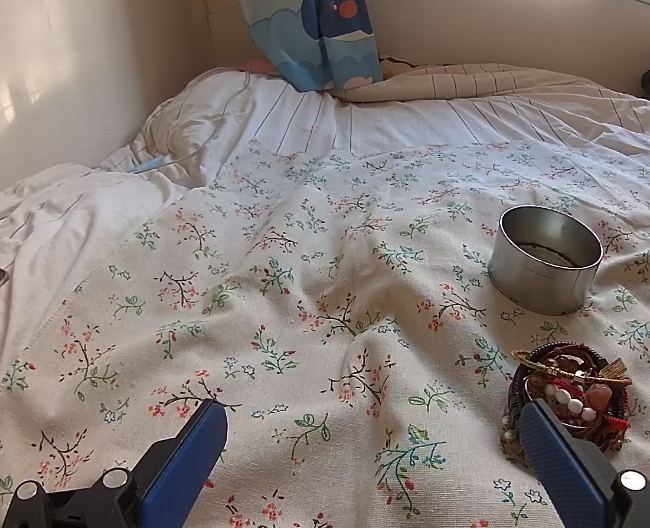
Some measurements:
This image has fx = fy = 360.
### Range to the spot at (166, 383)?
0.226 metres

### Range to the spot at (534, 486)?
0.136 metres

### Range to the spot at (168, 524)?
0.064 metres

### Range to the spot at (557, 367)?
0.178 metres

